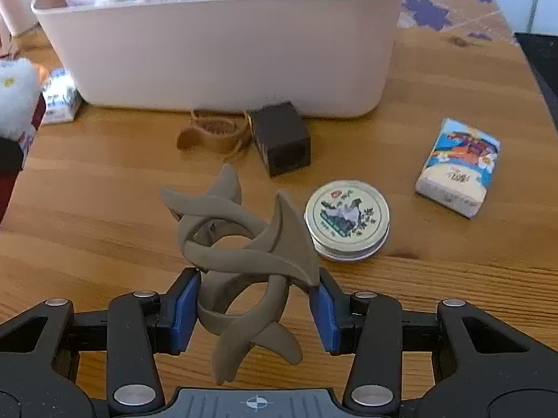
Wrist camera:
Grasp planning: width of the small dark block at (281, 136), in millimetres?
approximately 36 mm
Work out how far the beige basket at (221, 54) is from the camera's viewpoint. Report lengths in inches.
approximately 10.3 in
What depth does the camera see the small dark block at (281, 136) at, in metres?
approximately 0.266 m
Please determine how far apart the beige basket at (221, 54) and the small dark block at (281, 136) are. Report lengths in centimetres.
approximately 6.9 cm
